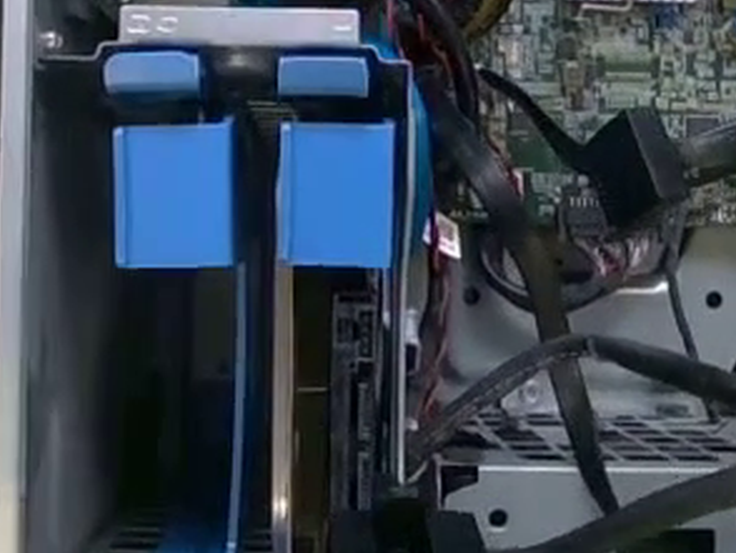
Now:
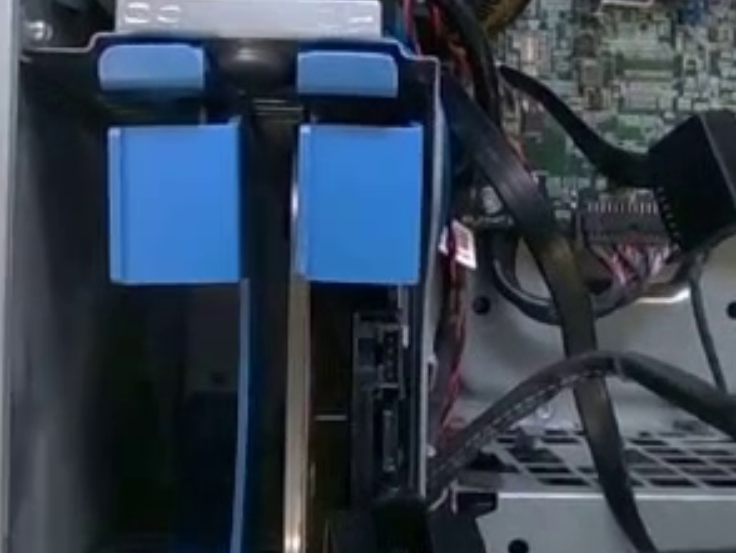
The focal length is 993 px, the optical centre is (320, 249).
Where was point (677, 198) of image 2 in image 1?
[610, 186]
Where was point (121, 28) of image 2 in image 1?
[124, 38]
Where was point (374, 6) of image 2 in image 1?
[352, 15]
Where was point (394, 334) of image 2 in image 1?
[369, 313]
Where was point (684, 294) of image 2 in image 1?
[663, 284]
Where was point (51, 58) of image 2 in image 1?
[62, 65]
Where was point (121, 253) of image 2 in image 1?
[125, 241]
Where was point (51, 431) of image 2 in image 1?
[63, 407]
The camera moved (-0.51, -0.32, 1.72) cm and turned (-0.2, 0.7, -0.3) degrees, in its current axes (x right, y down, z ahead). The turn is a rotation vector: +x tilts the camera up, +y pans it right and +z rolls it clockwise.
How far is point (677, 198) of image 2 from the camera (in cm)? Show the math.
In image 1: (610, 186)
Lens distortion: small
With the camera's turn undone = (610, 186) rotated by (0.2, -0.7, 0.3) degrees = (597, 184)
Shift in x = 597 - 677 = -80 px
Pixels from centre = 597 - 320 = 277 px
Depth = (focal length * move right - pixels from centre * move ahead) / shift = (993 * (-0.51) - 277 * 1.72) / (-80) = (-506.43 - 476.44) / (-80) = -982.87 / (-80) = 12.3 cm
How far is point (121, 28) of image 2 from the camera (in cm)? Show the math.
In image 1: (124, 38)
Lens distortion: small
With the camera's turn undone = (124, 38) rotated by (0.2, -0.7, 0.3) degrees = (112, 33)
Shift in x = 112 - 121 = -9 px, too small to triangulate
Estimated depth: about 16.3 cm
